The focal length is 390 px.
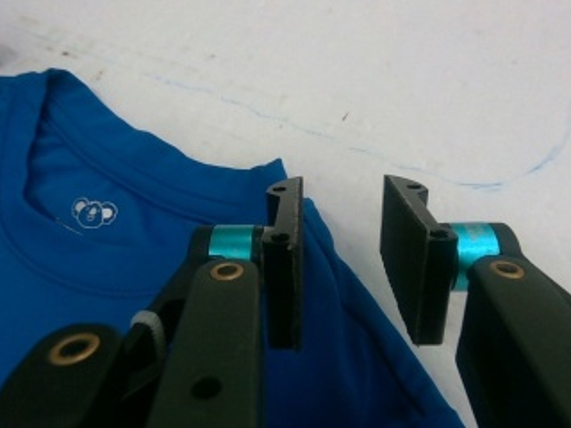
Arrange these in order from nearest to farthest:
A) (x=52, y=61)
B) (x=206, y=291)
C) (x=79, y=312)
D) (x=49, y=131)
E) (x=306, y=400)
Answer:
1. (x=206, y=291)
2. (x=306, y=400)
3. (x=79, y=312)
4. (x=49, y=131)
5. (x=52, y=61)

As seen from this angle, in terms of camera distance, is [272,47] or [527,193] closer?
[527,193]

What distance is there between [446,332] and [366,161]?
0.066 m

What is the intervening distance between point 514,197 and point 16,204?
0.180 m

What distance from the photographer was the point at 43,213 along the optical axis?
0.482 ft

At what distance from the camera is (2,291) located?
136 millimetres

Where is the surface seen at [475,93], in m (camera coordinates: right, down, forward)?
(0.075, -0.047, 0.148)

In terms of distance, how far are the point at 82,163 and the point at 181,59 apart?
0.226 feet

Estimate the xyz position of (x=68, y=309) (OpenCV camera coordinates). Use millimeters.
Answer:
(-69, 31, 128)

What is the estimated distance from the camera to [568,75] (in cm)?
14.6

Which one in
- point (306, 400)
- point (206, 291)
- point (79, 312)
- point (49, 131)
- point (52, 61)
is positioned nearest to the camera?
point (206, 291)

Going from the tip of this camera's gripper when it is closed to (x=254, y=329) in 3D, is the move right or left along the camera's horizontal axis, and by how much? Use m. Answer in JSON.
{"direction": "left", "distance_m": 0.019}

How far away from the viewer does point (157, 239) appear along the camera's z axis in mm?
134

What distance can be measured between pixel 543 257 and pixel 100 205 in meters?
0.149

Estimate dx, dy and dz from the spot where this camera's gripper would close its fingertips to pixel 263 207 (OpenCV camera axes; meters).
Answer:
(-0.022, -0.008, 0.015)

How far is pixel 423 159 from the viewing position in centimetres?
13.7

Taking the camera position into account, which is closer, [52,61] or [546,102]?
[546,102]

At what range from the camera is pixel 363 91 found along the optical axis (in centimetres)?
15.8

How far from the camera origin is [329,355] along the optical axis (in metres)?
0.107

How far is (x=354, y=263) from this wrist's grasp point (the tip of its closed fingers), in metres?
0.015

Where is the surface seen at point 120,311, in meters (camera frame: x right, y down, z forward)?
(-0.051, 0.030, 0.124)

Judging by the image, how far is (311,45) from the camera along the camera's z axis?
17.9cm

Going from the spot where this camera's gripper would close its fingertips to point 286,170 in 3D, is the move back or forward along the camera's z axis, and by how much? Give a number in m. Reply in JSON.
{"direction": "forward", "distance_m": 0.033}

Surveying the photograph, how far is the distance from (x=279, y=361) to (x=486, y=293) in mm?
59

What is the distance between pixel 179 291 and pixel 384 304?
6.6 cm

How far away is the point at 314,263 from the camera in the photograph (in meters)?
0.110

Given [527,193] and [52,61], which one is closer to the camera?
[527,193]
